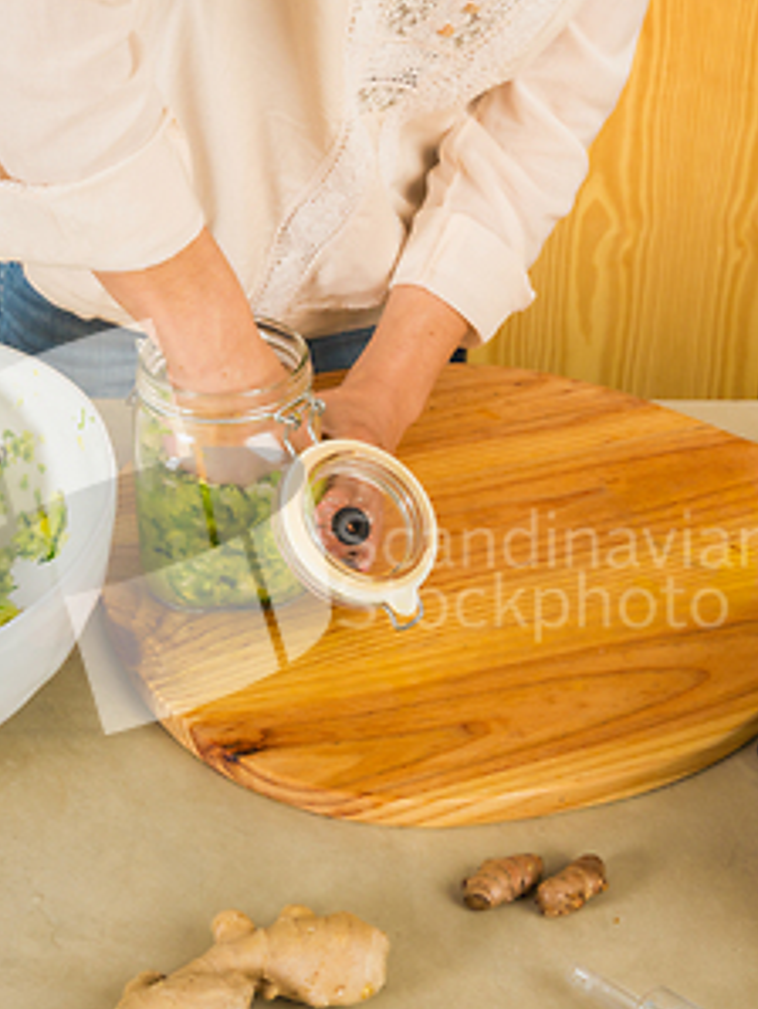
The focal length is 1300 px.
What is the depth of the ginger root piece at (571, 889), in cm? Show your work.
Edge pixels: (539, 908), (604, 865)
Physical span ≈ 4.2 cm
Apparent span = √((604 - 539)² + (908 - 865)²) = 78 px
Distance = focal length · physical span / apparent span = 1300 · 4.2 / 78 = 70.0 cm
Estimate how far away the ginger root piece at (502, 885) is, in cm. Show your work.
Edge pixels: (461, 894), (543, 865)
Physical span ≈ 4.7 cm
Apparent span = √((543 - 461)² + (894 - 865)²) = 87 px
Distance = focal length · physical span / apparent span = 1300 · 4.7 / 87 = 70.2 cm
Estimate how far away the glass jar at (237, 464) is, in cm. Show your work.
Edge pixels: (261, 319), (260, 605)
Physical span ≈ 18.6 cm
Apparent span = √((261 - 260)² + (605 - 319)²) = 286 px
Distance = focal length · physical span / apparent span = 1300 · 18.6 / 286 = 84.5 cm
